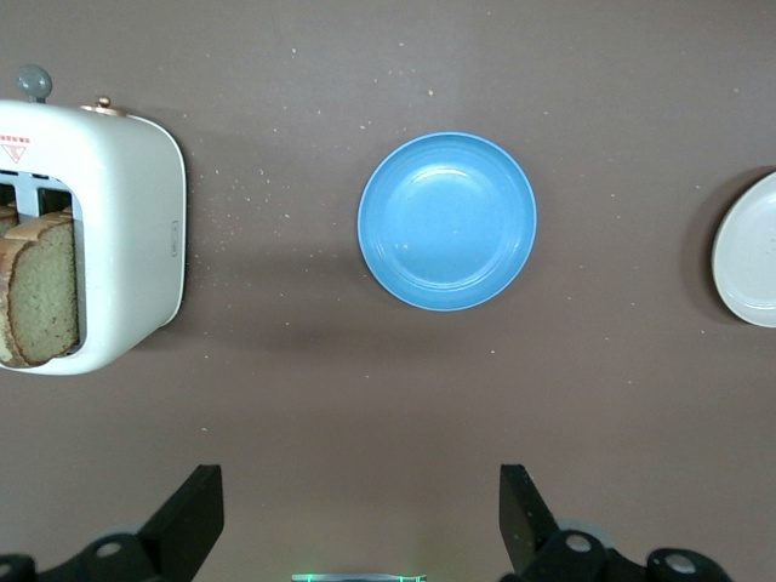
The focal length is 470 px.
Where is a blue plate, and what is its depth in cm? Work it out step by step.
Position in the image: (449, 206)
Opposite edges: (358, 221), (535, 221)
Apparent size = 535 − 358 = 177 px
Actual size ≈ 19.7 cm
Depth = focal length × actual size / apparent size = 470 × 19.7 / 177 = 52.3 cm
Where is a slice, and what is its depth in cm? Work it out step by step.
Position in the image: (39, 306)
Opposite edges: (39, 217), (39, 364)
Apparent size = 364 − 217 = 147 px
Actual size ≈ 11.0 cm
Depth = focal length × actual size / apparent size = 470 × 11.0 / 147 = 35.2 cm
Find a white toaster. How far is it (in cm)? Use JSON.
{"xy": [103, 160], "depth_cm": 36.2}
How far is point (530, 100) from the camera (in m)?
0.51
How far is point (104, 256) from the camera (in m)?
0.38
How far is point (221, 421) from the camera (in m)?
0.60
